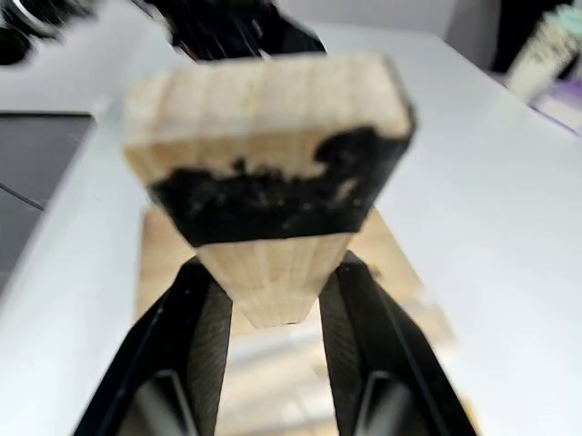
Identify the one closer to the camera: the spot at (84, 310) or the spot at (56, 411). the spot at (56, 411)
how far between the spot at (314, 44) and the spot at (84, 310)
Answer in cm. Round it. 27cm
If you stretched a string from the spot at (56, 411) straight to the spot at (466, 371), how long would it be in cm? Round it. 29cm
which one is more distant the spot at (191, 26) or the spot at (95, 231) the spot at (95, 231)
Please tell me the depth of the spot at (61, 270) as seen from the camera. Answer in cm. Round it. 24cm
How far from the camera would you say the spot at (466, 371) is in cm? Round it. 22cm
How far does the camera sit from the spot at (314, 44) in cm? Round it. 19cm
